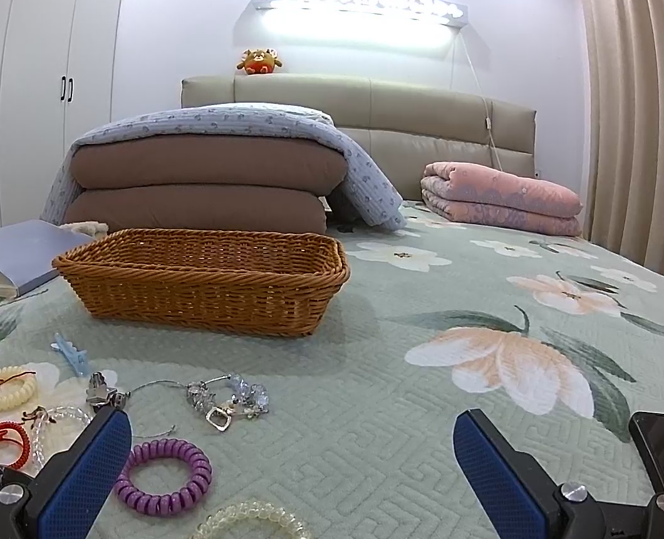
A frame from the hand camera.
I need to know: is the point at [461, 251] nearer the camera than the point at [386, 275] is? no
Tell me how far into the scene the point at [253, 298] sits, measured from the camera. [centimetres] Answer in a sentence. In this image, the depth of the point at [253, 298] is roughly 31.5 centimetres.
How much distance separates the camera from the point at [502, 287]? [centimetres] Answer in a sentence. The depth of the point at [502, 287] is 55.0 centimetres.
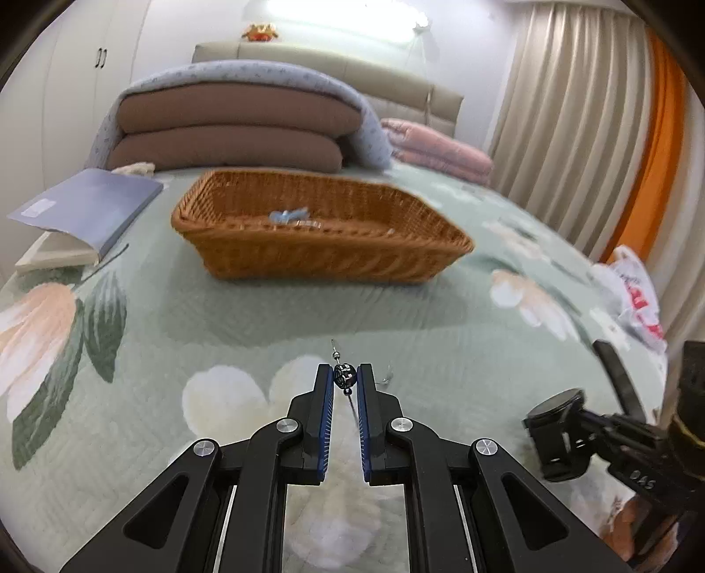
I need to know: is the point at [524, 275] nearer the camera than the point at [206, 359] is? no
Tell me how far into the scene the point at [342, 418] sits, measured from the camera. [centimetres] Answer in a sentence. In this image, the depth of the point at [342, 418] is roughly 15.5 centimetres.
How much distance separates the camera from the point at [395, 386]? [centimetres] Answer in a sentence. The depth of the point at [395, 386] is 18.1 centimetres.
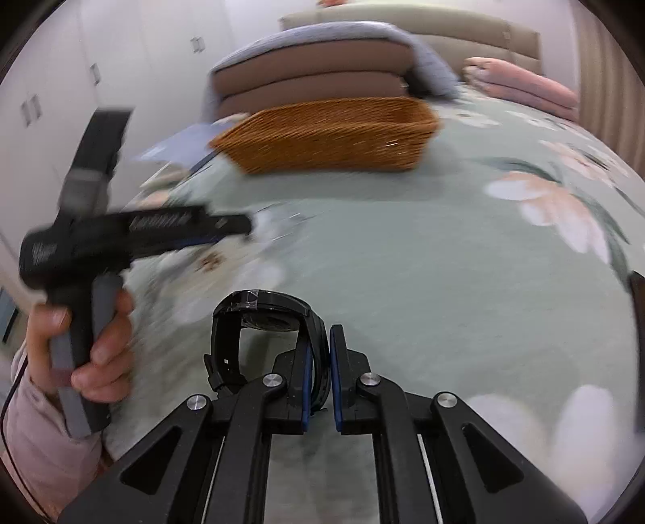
I need to know: is the point at [180, 298] nearer the camera than the point at [412, 177] is? yes
Tell me how far into the scene the point at [492, 204] sits, measured from the camera. [centimetres] Answer in a sentence. In this image, the depth of the point at [492, 204] is roughly 19.8 centimetres.
How much distance separates the camera from the point at [142, 411]? [centimetres] Answer in a sentence. The depth of the point at [142, 411] is 11.7 centimetres.
